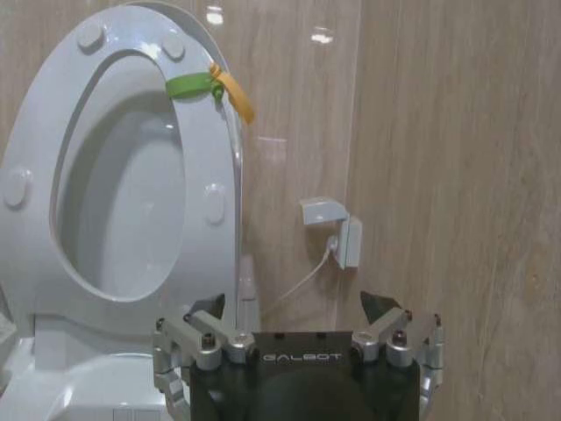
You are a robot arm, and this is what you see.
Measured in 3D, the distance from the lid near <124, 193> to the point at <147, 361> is 23.3 centimetres.
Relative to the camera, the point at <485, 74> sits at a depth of 38.6 centimetres.
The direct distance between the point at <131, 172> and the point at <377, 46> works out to 64.7 centimetres.
